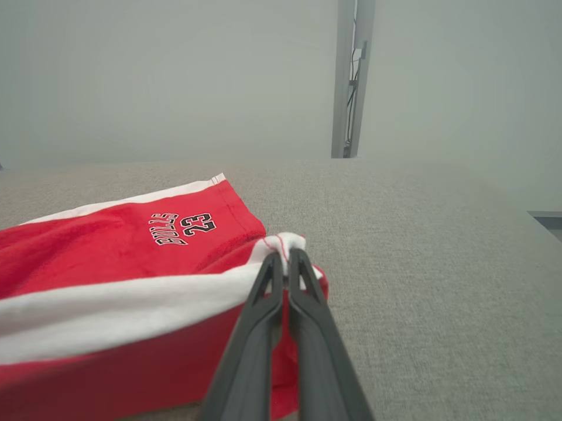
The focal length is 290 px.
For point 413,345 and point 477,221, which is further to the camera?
point 477,221

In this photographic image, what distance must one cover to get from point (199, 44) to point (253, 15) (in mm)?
128

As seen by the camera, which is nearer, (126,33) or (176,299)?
(176,299)

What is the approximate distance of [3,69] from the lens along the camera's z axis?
0.689 metres

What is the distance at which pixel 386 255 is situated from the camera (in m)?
0.257

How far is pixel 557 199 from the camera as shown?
0.787m

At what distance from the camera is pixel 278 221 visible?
30.0 centimetres

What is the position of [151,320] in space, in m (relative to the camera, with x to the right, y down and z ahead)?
(-0.055, 0.047, 0.119)

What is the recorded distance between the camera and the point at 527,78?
25.13 inches

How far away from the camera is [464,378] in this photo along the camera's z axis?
167 millimetres

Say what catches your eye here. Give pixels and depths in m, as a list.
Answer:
- garment (84,258): 0.250 m

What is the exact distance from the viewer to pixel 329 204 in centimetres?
33.0

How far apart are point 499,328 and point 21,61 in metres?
0.993

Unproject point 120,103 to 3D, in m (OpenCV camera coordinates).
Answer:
(-0.387, -0.259, 0.721)

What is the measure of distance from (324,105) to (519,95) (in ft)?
1.440

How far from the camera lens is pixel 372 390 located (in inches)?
6.46

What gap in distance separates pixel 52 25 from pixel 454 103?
906 millimetres

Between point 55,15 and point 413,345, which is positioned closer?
point 413,345
